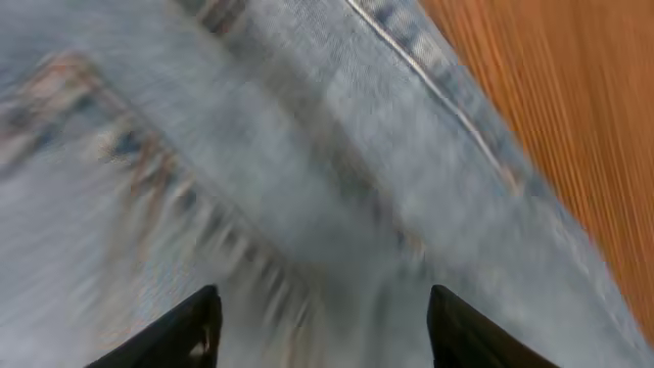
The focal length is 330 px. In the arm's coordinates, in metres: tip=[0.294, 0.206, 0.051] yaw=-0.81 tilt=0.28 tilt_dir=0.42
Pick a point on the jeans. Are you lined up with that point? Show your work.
Jeans: at (260, 147)
Spot straight below the gripper: (313, 231)
Error right in the image ≈ -0.024 m
Error up in the image ≈ 0.039 m
Image right, in the arm's axes = (cos(yaw), sin(yaw)) = (cos(-0.81), sin(-0.81)) = (0.689, -0.724)
Image up, in the arm's axes = (-sin(yaw), cos(yaw)) = (0.724, 0.689)
Move = error right × image right + error up × image up = -0.024 × (0.689, -0.724) + 0.039 × (0.724, 0.689) = (0.012, 0.044) m
Goal = tip + move = (0.294, 0.206) + (0.012, 0.044) = (0.306, 0.250) m
Length of the move = √(0.012² + 0.044²) = 0.046 m
Lined up (within 0.02 m)? 0.046 ≥ 0.02, so no
